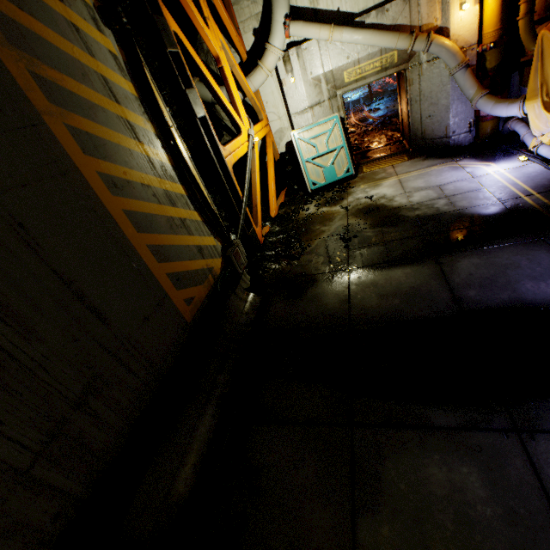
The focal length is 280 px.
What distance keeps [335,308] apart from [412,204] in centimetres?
380

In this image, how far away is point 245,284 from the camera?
5.80 m

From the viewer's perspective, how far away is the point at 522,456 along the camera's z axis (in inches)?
94.3

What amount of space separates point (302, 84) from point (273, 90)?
3.53ft

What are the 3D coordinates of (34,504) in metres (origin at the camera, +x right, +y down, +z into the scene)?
(-1.84, 1.75, 2.11)

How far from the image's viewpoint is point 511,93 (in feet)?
25.8

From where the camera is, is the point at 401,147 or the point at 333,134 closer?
the point at 333,134

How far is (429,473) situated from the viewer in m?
2.52

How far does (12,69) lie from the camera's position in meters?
2.42

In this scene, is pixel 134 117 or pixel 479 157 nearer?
pixel 134 117

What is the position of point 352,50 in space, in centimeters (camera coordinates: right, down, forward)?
(220, -634, 776)

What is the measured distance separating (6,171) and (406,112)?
10.4 m

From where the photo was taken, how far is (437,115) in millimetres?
8328

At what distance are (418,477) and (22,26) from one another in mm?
5547

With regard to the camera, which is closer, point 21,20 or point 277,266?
point 21,20

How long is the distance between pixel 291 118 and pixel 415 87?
3803mm

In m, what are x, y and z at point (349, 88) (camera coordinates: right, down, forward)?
(2.36, -5.91, 8.74)

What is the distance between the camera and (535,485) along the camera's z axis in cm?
223

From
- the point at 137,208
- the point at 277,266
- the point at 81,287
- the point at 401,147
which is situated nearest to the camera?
the point at 81,287

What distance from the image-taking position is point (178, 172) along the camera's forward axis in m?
4.34

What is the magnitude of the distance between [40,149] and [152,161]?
148 cm

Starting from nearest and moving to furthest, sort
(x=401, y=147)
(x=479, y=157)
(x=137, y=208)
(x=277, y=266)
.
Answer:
(x=137, y=208) < (x=277, y=266) < (x=479, y=157) < (x=401, y=147)

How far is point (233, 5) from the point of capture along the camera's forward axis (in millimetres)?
7918
